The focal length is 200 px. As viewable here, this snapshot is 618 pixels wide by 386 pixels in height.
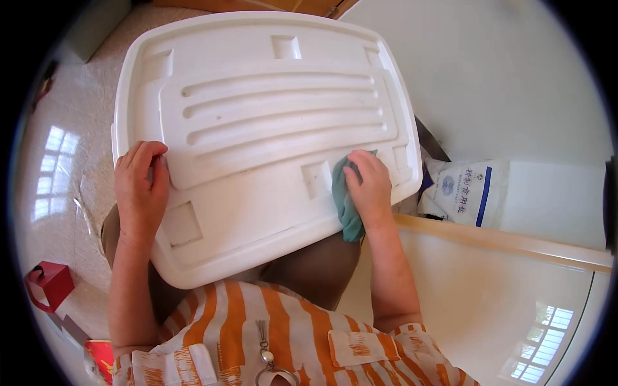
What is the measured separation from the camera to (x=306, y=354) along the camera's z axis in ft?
0.483

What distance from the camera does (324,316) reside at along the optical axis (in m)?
0.206

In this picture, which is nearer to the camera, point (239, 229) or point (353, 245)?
point (239, 229)

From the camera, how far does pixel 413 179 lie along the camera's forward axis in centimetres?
43.8

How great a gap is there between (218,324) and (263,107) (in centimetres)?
28.9

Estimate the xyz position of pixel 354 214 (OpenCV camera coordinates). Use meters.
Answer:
(0.056, 0.014, 0.308)

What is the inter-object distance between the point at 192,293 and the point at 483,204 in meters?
1.150

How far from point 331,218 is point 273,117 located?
0.188m

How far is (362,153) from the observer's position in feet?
1.045

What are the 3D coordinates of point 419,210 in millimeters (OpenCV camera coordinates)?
(575, 25, 1027)

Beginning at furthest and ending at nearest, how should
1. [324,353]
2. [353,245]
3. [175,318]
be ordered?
[353,245]
[175,318]
[324,353]

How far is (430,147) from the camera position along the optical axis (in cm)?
98.8

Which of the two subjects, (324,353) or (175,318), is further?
(175,318)

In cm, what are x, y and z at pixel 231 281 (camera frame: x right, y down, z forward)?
(-13.3, 11.7, 26.8)

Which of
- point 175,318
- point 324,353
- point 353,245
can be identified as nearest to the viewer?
point 324,353

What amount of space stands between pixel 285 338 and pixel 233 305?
0.094 m

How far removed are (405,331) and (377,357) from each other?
0.383 ft

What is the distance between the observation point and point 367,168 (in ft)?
0.988

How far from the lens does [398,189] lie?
0.411 m

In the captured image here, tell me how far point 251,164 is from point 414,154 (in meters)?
0.369

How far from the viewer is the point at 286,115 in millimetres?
285

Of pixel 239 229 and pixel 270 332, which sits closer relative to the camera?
pixel 270 332

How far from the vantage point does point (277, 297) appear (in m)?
0.247
